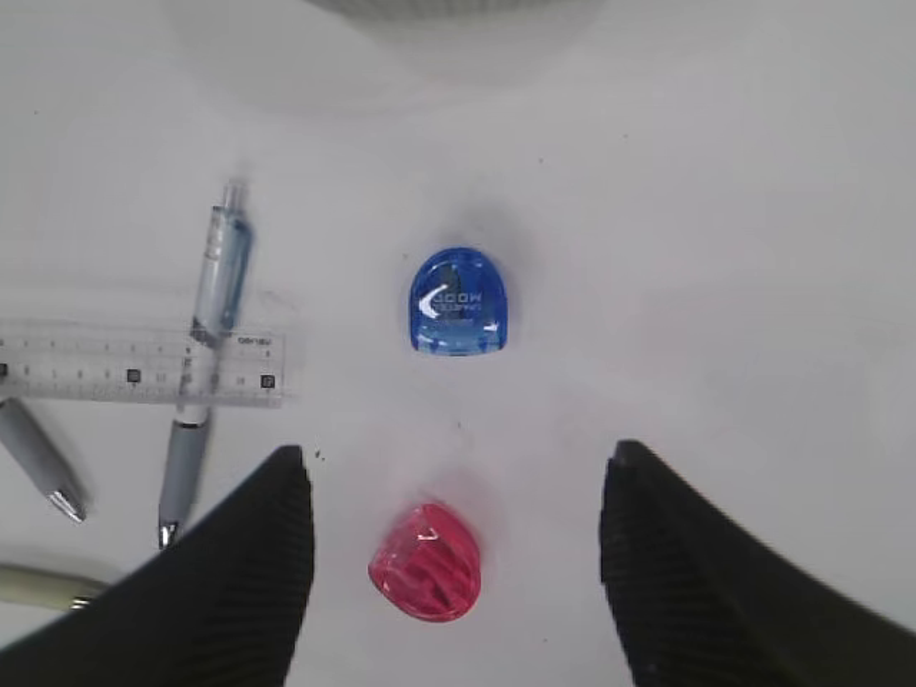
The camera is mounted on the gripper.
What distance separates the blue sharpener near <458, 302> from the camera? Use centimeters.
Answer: Close to 25.4 cm.
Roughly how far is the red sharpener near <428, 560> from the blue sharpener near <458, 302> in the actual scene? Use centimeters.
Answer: 10.0 cm
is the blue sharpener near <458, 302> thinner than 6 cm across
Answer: Yes
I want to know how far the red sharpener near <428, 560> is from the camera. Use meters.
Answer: I'd say 0.269 m.
